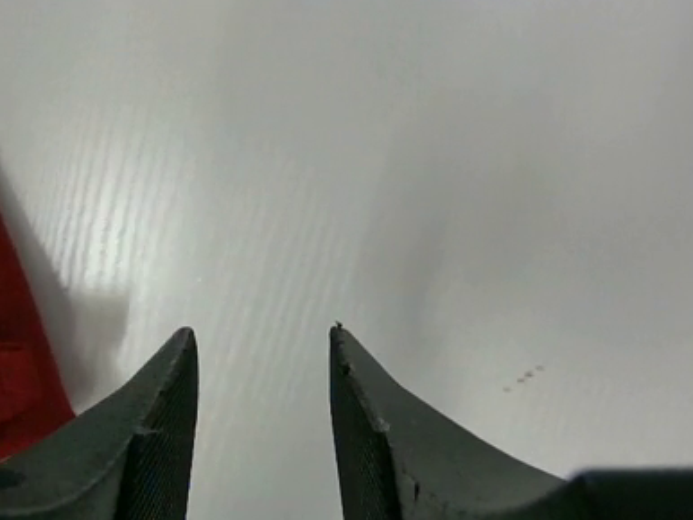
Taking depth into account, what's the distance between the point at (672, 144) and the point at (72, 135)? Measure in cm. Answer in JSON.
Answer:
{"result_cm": 18.7}
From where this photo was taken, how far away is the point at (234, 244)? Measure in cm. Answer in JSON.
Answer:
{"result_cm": 22.6}
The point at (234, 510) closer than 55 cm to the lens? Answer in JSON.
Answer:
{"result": true}
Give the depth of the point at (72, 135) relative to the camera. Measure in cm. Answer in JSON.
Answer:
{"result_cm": 22.2}
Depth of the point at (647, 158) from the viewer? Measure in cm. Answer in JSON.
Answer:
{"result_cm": 22.0}
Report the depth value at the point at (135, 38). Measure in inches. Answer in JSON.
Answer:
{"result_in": 8.5}
